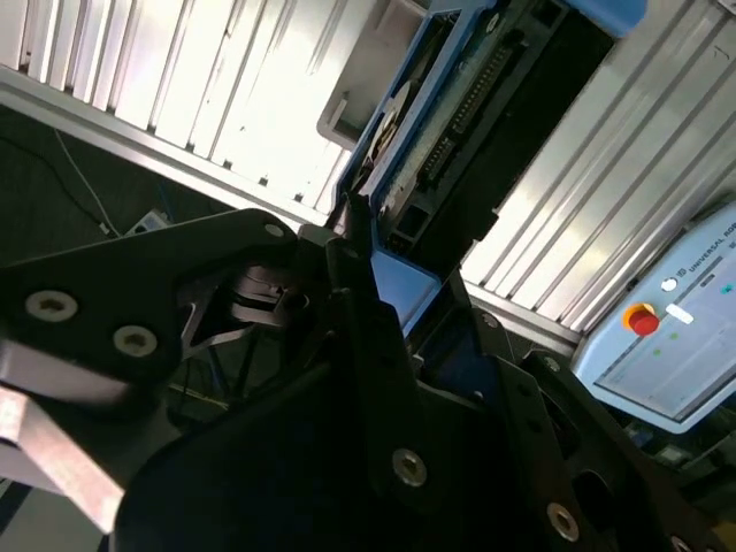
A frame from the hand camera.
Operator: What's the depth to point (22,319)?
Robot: 6.1 cm.
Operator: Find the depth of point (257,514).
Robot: 5.7 cm.
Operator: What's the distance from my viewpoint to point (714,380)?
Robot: 58.7 cm.
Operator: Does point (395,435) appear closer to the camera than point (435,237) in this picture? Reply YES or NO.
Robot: YES.
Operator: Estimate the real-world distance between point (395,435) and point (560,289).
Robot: 53.8 cm.
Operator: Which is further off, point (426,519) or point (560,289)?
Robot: Point (560,289).
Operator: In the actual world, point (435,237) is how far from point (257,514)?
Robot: 8.2 cm.
